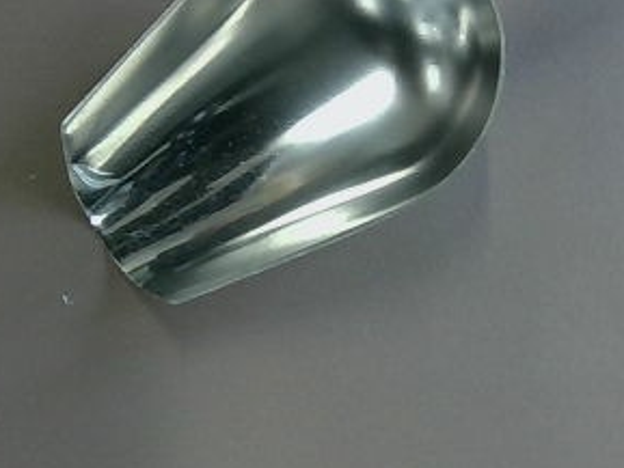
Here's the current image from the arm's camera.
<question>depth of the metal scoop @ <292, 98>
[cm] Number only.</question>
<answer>31.6</answer>
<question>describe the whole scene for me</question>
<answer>A shiny metal scoop lies on a plain grey-brown surface, cut off by the top of the frame. Its open end points to the lower left, and a couple of tiny pale specks sit on the surface near the left edge. The rest of the surface is bare.</answer>
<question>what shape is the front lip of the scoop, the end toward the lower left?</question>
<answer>It's a curved edge that bows outward between two corners.</answer>
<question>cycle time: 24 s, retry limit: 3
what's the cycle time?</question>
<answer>The cycle time is 24 s.</answer>
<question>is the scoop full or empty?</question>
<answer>empty</answer>
